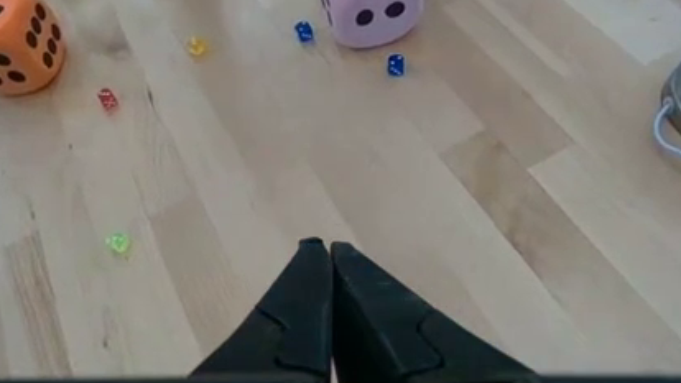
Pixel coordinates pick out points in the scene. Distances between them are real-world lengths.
Input: What is the direct line distance between the point at (385, 319) and the point at (379, 275)?
Output: 0.016 meters
Input: What's the range from the camera to the point at (379, 275)?
Output: 0.089 meters
Input: How far away does the point at (155, 25) sit from the point where this was shot?
Output: 0.548 meters
Input: What's the camera's distance to the point at (385, 319)?
Output: 0.073 meters
Input: Length of the straight line joining the point at (92, 198) and the point at (370, 247)?
Output: 0.248 meters
Input: Tell me whether the point at (370, 247) is closer to the camera than the point at (242, 4). Yes or no?
Output: yes
Input: Tell me the distance from the viewpoint to the point at (92, 198).
Output: 0.452 meters
Input: Estimate how far from the lens the point at (657, 295) is.
Output: 0.377 meters
